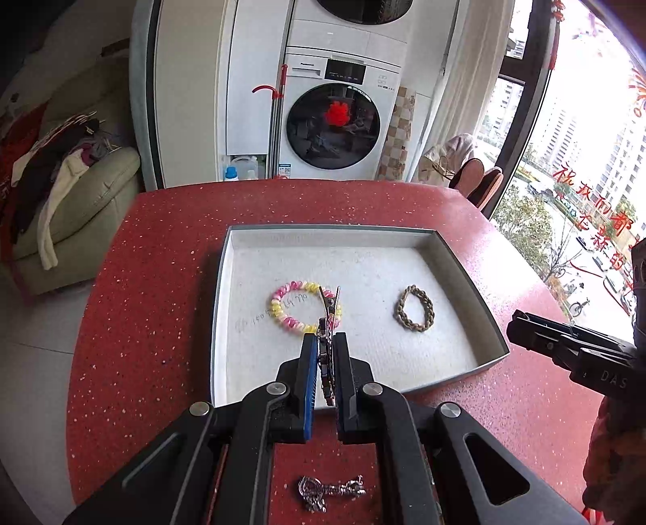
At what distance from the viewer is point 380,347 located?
0.765ft

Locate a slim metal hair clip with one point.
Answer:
(328, 339)

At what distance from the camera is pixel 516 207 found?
346.8 cm

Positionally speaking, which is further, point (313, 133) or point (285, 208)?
point (313, 133)

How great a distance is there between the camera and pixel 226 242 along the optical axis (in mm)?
261

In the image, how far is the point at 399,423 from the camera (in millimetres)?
62

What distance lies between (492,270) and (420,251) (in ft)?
0.49

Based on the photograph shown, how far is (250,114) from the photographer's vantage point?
1006 mm

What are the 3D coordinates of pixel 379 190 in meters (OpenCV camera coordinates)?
(0.109, -0.175, 0.479)

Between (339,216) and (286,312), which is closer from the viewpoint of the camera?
(286,312)

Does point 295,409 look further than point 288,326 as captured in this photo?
No

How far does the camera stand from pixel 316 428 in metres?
0.18

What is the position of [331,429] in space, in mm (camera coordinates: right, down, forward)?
(5, 125, 177)

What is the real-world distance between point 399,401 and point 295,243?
260 millimetres

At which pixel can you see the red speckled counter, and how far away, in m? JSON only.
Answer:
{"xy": [153, 282], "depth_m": 0.246}

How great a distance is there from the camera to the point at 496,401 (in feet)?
0.67

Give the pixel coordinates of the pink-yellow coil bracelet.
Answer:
(303, 307)

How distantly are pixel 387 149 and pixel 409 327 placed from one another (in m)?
1.35

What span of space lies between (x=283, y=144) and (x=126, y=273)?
1.11 metres

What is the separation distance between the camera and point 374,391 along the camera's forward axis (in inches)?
3.01
